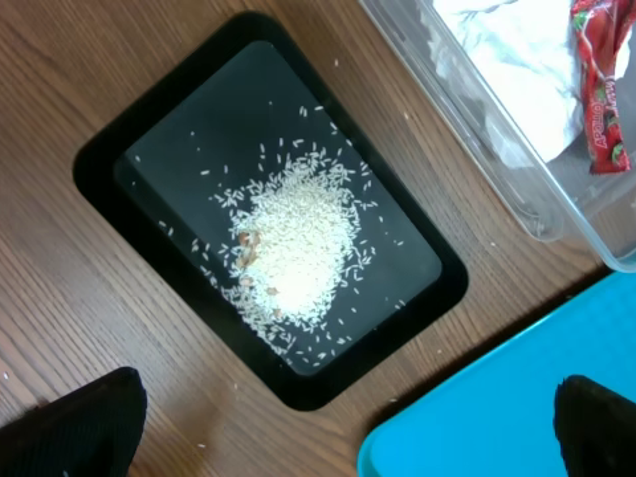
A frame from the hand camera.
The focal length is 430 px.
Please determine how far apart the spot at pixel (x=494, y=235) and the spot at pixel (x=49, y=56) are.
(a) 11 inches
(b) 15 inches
(b) 15 inches
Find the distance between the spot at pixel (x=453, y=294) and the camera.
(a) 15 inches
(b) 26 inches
(a) 15 inches
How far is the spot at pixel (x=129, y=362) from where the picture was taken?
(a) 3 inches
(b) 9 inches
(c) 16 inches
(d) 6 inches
(c) 16 inches
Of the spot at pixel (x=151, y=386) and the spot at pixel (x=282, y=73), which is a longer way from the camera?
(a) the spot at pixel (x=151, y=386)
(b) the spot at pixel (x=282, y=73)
(a) the spot at pixel (x=151, y=386)
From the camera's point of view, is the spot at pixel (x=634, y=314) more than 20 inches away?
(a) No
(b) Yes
(a) No
